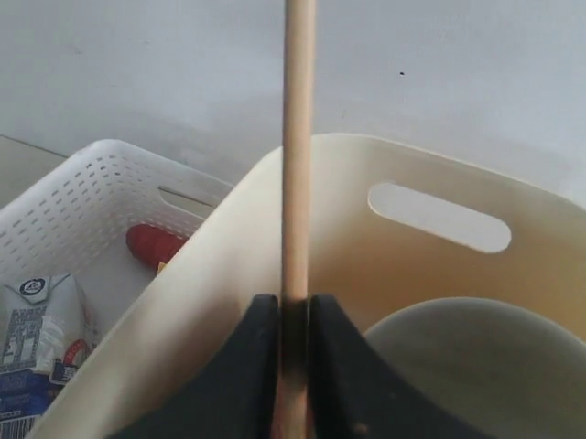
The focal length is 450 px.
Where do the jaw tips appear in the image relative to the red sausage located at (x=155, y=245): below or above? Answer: Below
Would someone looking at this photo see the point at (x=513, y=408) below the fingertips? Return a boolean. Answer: True
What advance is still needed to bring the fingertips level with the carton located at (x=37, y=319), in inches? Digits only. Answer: 4.9
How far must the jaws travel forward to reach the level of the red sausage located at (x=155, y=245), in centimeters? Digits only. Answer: 20.5
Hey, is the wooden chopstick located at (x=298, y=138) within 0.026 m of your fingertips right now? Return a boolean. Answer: False
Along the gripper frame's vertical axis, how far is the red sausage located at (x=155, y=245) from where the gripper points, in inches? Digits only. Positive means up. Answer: -3.0
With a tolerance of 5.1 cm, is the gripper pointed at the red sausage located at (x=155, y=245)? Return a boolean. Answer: False
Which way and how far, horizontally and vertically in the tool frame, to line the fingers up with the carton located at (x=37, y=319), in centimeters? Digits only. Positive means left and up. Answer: (+14.8, -8.4)
